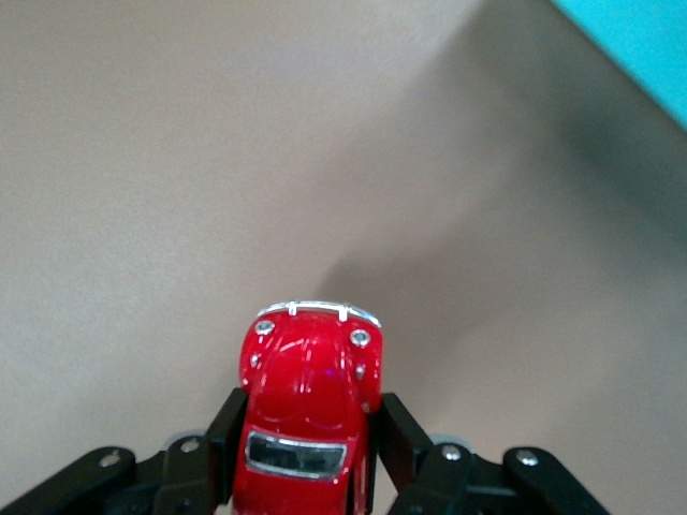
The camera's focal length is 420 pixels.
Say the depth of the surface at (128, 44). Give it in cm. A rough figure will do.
~19 cm.
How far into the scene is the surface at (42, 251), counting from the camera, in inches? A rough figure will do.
~8 in.
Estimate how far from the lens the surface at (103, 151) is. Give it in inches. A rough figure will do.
~7 in.
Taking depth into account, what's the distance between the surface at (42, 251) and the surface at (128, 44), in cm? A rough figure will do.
~10 cm.
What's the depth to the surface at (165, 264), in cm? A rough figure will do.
~20 cm.
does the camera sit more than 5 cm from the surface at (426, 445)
Yes.
